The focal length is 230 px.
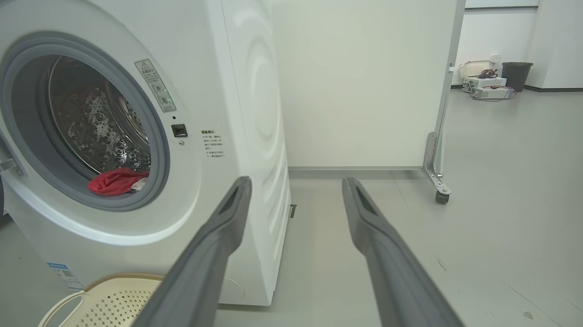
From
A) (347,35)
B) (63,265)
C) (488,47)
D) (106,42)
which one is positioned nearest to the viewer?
(106,42)

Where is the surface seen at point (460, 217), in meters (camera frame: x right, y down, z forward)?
(0.557, 0.177, 0.762)

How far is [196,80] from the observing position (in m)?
0.317

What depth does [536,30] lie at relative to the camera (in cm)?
271.2

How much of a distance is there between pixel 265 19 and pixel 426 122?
2.177 feet

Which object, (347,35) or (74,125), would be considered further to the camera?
(347,35)

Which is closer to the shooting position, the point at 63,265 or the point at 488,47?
the point at 63,265

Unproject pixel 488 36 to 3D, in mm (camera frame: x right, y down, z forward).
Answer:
(2426, -1572, 2921)

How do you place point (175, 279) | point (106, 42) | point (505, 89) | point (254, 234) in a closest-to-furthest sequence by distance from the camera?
1. point (175, 279)
2. point (106, 42)
3. point (254, 234)
4. point (505, 89)

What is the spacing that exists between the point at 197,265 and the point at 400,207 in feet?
2.926

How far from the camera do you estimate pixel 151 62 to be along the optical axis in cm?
31.9

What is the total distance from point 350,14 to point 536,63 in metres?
3.383

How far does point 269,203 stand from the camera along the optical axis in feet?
1.764

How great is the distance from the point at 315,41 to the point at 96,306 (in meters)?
0.948

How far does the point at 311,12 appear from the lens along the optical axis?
0.785m

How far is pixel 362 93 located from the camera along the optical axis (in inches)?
34.04

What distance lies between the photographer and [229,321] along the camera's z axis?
508 mm

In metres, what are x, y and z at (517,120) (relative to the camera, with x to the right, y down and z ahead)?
(1.598, -0.308, 1.652)

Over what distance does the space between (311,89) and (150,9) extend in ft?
2.108

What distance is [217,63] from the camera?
0.309 metres

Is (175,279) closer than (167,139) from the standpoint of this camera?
Yes

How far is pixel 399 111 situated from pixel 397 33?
25.3cm

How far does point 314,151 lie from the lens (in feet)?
3.194
